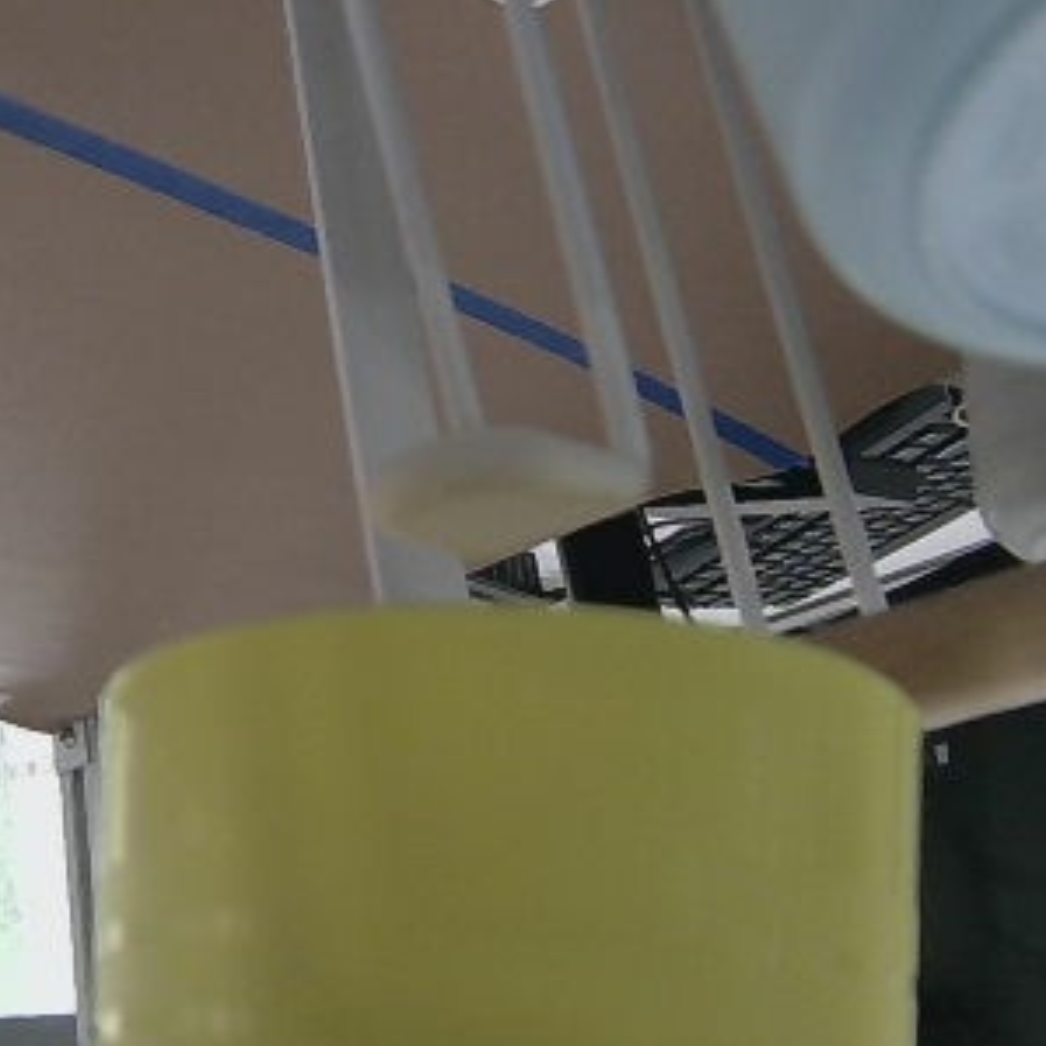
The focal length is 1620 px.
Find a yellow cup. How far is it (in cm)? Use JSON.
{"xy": [509, 918], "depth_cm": 10.2}
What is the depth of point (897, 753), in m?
0.118
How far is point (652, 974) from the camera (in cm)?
10.2
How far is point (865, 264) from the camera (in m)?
0.106
